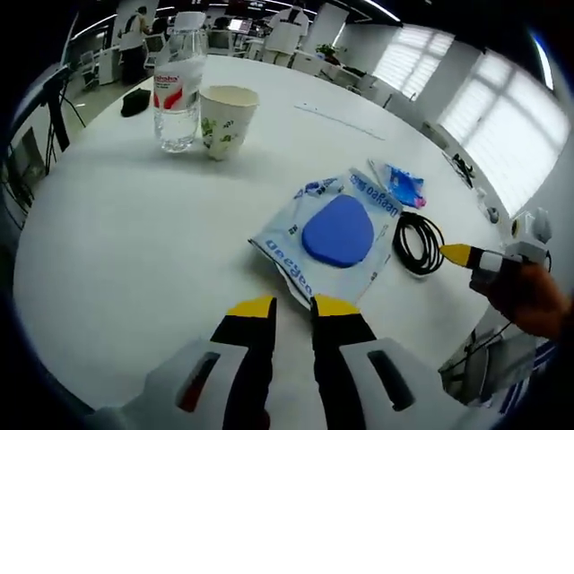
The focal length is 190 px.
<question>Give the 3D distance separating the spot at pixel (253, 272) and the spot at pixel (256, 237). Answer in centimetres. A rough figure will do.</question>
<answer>3 cm</answer>
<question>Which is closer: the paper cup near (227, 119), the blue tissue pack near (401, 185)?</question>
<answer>The paper cup</answer>
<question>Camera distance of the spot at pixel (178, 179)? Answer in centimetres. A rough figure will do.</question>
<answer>18 cm</answer>
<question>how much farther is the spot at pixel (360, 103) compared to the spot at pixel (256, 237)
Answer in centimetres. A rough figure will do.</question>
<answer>59 cm</answer>
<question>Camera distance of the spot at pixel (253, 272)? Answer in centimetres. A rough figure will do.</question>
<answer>16 cm</answer>
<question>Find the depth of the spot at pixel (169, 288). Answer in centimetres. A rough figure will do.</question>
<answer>12 cm</answer>
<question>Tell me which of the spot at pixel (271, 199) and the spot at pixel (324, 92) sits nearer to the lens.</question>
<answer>The spot at pixel (271, 199)</answer>
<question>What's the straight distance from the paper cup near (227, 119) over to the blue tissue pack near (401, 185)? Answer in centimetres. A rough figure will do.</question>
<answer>34 cm</answer>
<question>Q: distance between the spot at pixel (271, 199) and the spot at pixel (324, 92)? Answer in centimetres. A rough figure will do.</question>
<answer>63 cm</answer>
